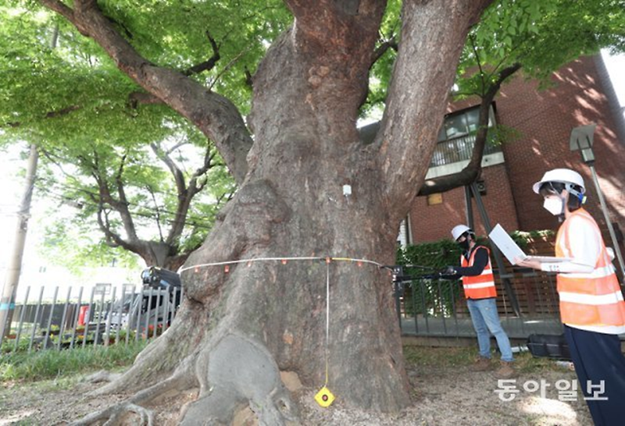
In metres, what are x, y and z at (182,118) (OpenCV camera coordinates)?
(-3.08, -2.25, 8.54)

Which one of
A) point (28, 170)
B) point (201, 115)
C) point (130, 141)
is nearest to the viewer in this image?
point (201, 115)

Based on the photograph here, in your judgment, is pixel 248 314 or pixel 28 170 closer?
pixel 248 314

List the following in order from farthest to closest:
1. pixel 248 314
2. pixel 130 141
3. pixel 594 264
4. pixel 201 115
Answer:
pixel 130 141, pixel 201 115, pixel 248 314, pixel 594 264

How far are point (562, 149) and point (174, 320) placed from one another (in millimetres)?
14109

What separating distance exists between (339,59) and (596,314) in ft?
12.1

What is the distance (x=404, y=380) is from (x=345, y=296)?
0.92m

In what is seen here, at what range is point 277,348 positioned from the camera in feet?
10.2

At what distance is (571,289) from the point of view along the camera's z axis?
2.65 meters

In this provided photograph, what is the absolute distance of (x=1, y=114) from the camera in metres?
6.68

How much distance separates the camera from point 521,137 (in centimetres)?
1344

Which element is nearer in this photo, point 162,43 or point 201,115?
point 201,115

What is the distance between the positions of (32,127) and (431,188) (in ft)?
27.6

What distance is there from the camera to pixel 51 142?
8391 mm

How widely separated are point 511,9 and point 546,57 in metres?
3.93

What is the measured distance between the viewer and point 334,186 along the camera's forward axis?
152 inches

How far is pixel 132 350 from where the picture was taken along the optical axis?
5.93 meters

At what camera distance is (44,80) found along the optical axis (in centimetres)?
648

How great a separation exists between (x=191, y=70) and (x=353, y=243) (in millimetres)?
5972

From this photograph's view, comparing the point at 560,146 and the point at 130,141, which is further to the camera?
the point at 560,146

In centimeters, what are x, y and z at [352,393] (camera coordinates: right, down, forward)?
(33, 149, 296)

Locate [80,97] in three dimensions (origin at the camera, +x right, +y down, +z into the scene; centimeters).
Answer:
(-430, -213, 667)

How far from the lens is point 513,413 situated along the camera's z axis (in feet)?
10.5
